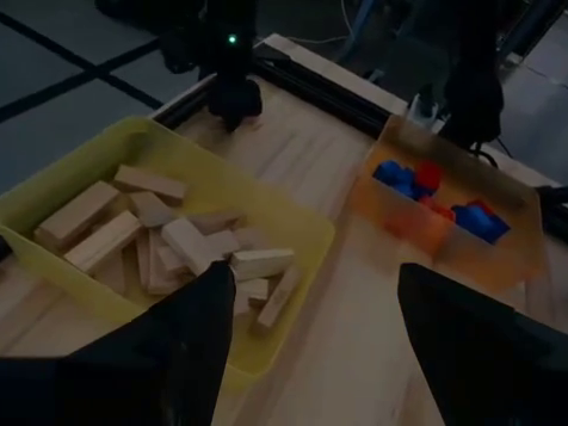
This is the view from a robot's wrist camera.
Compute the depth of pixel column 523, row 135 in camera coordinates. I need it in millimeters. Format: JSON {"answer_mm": 2992}
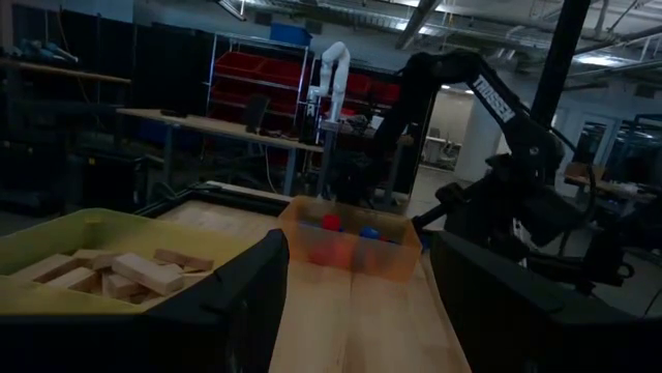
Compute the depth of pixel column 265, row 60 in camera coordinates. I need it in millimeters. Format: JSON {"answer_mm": 4037}
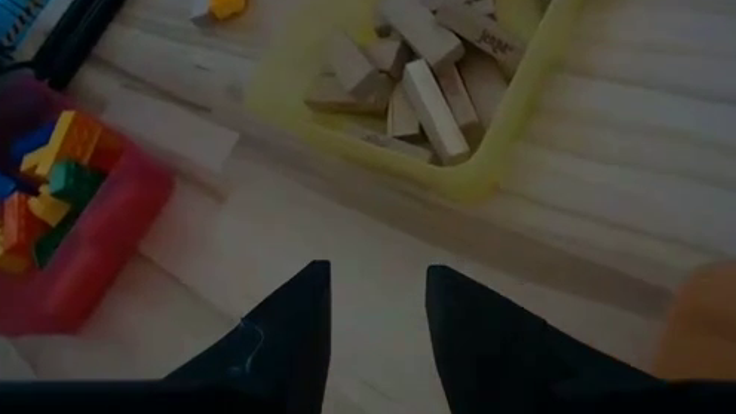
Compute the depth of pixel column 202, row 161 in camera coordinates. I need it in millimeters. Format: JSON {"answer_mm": 428}
